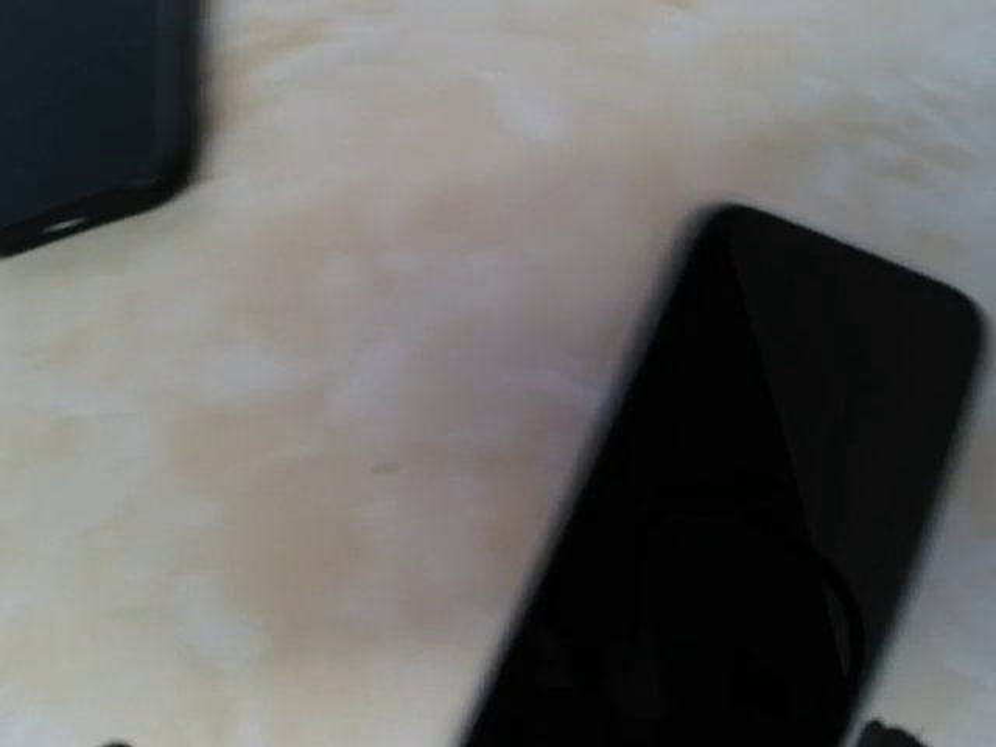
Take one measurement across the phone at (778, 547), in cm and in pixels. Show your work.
Actual size ≈ 6.8 cm
Edge pixels: (589, 464), (900, 601)
Size in pixels = sqrt((900 - 589)^2 + (601 - 464)^2) = 340 px
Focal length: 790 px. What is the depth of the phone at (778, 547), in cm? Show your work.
Depth = focal length * actual size / size in pixels = 790 * 6.8 / 340 = 15.8 cm
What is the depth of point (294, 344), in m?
0.178
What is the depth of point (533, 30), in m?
0.186
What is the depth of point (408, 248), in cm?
17.9
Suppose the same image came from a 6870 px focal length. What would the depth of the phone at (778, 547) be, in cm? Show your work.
Depth = focal length * actual size / size in pixels = 6870 * 6.8 / 340 = 137.4 cm
